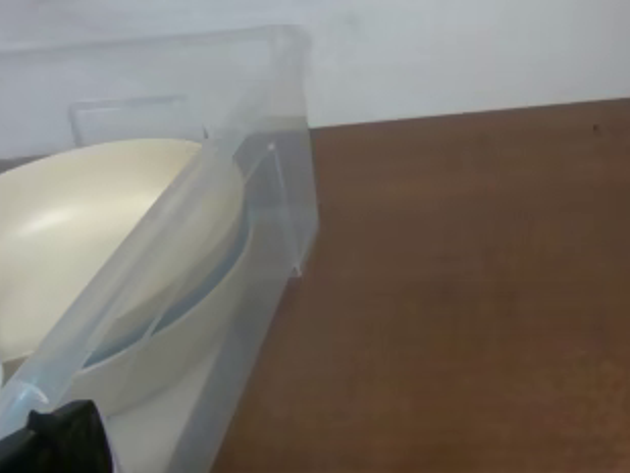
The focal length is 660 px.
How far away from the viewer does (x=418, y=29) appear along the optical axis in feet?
1.85

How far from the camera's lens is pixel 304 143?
1.403ft

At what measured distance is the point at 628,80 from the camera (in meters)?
0.55

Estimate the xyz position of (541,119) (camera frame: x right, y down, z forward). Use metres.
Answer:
(0.200, -0.104, 0.558)

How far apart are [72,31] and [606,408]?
548 millimetres

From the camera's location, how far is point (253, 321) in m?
0.37

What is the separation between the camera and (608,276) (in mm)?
366

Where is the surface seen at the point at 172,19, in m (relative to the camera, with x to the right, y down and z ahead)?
(-0.123, -0.192, 0.599)

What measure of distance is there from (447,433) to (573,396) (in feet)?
0.21

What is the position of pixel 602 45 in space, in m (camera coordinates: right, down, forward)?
(0.251, -0.167, 0.539)

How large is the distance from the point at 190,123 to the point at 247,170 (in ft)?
0.51

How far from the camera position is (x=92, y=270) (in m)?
0.42

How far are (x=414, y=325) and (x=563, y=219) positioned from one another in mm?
136

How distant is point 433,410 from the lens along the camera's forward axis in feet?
1.05

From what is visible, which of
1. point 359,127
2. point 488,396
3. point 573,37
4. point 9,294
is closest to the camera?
point 488,396

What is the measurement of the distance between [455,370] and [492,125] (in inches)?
11.59

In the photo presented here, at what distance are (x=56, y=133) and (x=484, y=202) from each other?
305mm

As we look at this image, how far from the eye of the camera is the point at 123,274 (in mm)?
224

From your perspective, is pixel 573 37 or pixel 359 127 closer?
pixel 573 37

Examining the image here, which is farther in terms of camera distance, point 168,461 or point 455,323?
point 455,323

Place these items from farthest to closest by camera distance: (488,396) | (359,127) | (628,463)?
(359,127)
(488,396)
(628,463)

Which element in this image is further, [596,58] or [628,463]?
[596,58]

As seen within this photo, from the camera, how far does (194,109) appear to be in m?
0.47
